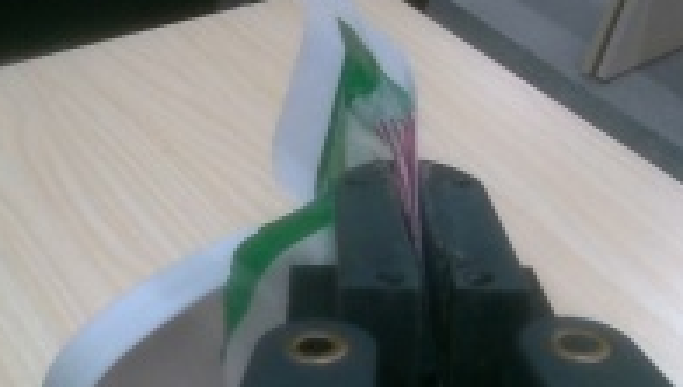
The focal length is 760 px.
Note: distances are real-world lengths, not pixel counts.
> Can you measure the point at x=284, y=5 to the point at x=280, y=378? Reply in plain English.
roughly 563 mm
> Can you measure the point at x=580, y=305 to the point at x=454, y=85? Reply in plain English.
roughly 207 mm
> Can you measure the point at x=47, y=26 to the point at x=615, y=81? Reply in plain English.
roughly 1502 mm
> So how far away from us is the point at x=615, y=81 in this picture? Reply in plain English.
Looks like 1952 mm.
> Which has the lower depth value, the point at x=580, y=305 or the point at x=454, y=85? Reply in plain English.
Closer: the point at x=580, y=305
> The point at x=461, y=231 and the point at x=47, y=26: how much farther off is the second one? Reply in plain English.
794 mm more distance.
